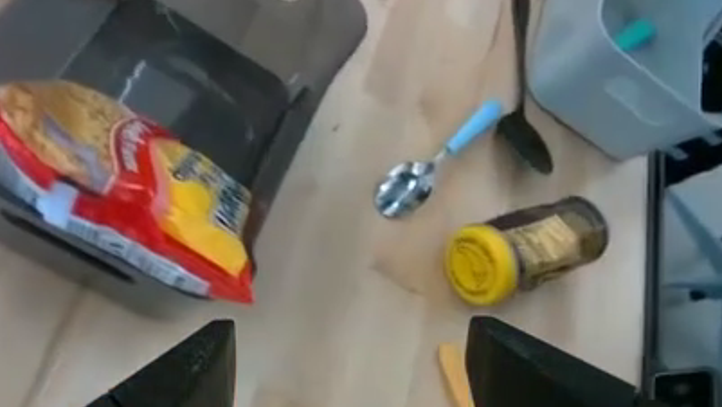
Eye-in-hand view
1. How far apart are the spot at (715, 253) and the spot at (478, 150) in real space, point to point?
172.5 cm
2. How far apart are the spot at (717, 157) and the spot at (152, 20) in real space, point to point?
71.6 cm
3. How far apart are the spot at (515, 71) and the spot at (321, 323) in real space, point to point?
29.3 cm
